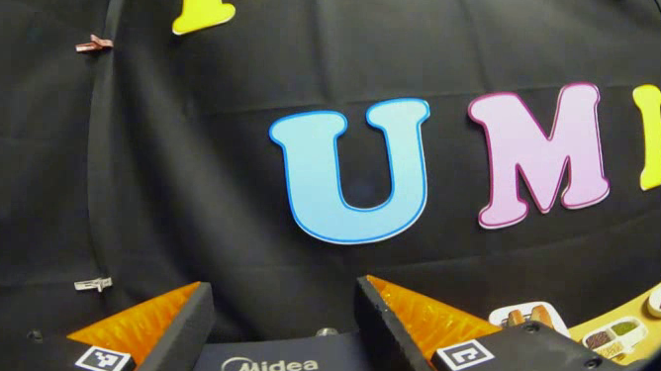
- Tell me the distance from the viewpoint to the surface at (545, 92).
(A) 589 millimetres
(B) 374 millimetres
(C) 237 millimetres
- A
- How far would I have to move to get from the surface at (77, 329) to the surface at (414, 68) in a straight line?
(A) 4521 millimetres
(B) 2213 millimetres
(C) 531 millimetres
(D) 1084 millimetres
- D
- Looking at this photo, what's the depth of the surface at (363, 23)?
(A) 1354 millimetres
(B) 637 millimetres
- B
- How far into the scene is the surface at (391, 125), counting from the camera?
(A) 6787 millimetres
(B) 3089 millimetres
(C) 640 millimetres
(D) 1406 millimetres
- C
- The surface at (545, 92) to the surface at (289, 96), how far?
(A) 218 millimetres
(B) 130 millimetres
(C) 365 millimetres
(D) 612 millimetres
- D
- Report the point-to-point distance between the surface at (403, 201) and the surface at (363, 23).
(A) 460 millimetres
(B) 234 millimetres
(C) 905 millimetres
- A
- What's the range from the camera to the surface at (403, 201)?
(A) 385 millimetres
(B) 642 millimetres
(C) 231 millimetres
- B
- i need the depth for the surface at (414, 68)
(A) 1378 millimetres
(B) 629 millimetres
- B
